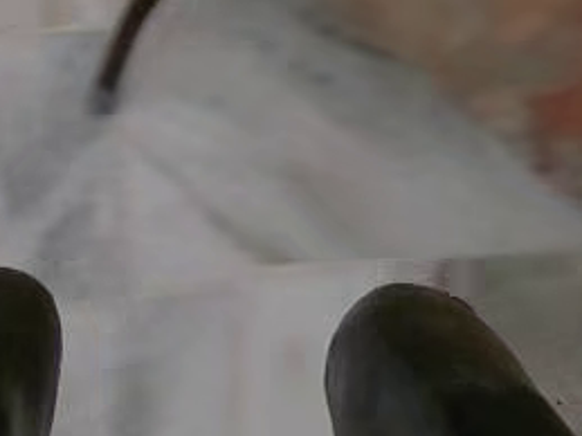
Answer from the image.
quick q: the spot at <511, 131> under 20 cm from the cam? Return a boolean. false
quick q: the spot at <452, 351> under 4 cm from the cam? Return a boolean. false
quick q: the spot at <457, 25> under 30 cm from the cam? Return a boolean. false
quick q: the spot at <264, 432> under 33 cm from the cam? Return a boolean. false
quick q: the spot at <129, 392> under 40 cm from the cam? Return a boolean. false
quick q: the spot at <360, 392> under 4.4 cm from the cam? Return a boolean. false
